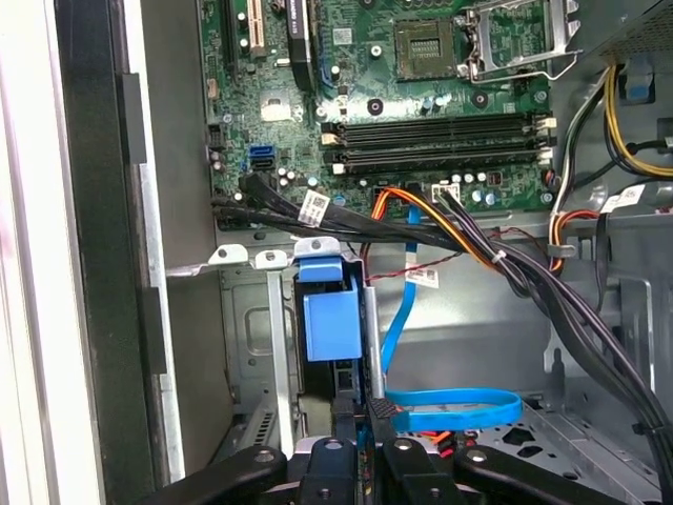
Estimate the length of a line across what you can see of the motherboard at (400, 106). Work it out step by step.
True size ~ 24.5 cm
Opposite edges: (206, 106), (549, 106)
Size in the image = 549 - 206 = 343 px
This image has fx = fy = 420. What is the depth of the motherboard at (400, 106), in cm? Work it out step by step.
Distance = focal length * true size / size in the image = 420 * 24.5 / 343 = 30.0 cm
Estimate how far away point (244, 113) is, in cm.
29.6
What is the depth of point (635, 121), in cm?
30.8
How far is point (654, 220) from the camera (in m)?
0.203
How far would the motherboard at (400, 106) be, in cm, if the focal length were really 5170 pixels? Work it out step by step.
Distance = focal length * true size / size in the image = 5170 * 24.5 / 343 = 369.3 cm
